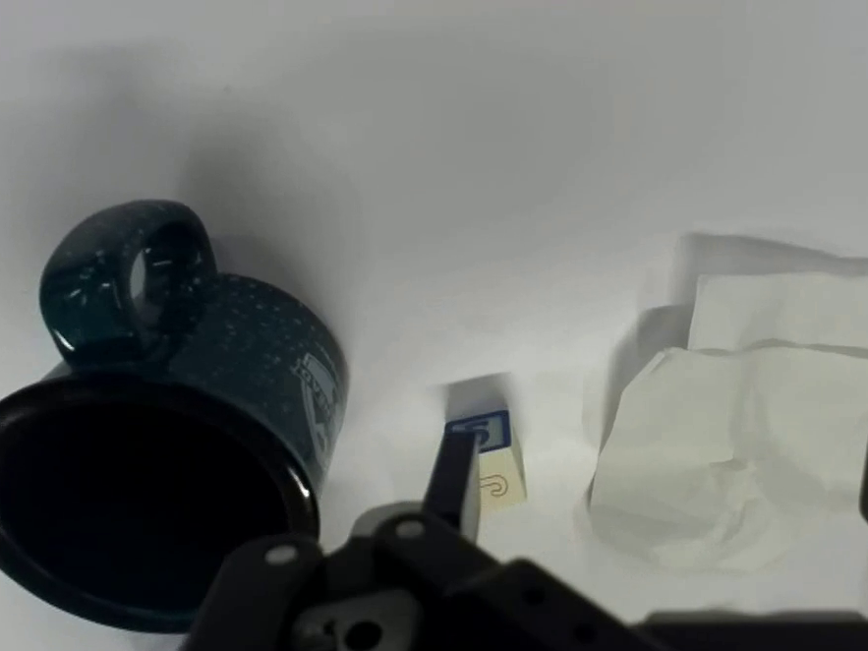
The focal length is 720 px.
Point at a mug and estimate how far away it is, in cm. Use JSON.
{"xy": [148, 458], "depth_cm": 27.8}
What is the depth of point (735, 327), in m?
0.296
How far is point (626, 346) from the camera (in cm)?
31.4
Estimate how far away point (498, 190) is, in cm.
27.7
